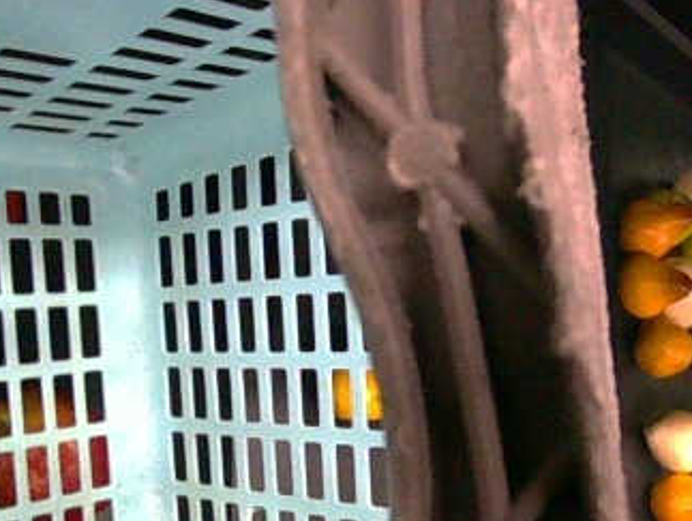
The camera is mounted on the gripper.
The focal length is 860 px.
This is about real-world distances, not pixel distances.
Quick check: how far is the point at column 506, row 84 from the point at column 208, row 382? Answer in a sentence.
The distance separating the point at column 506, row 84 and the point at column 208, row 382 is roughly 11.1 inches.
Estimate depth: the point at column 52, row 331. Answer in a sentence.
The point at column 52, row 331 appears at a camera distance of 13.5 inches.
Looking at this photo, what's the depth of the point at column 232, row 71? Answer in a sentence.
The point at column 232, row 71 is at a depth of 10.9 inches.
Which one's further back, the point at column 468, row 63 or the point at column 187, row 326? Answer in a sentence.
Looking at the point at column 468, row 63 and the point at column 187, row 326, the one further back is the point at column 187, row 326.
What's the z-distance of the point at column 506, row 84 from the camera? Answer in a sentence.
From the look of it, the point at column 506, row 84 is 3.0 inches from the camera.
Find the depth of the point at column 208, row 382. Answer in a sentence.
The point at column 208, row 382 appears at a camera distance of 13.4 inches.
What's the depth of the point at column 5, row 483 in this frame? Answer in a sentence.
The camera is separated from the point at column 5, row 483 by 12.4 inches.
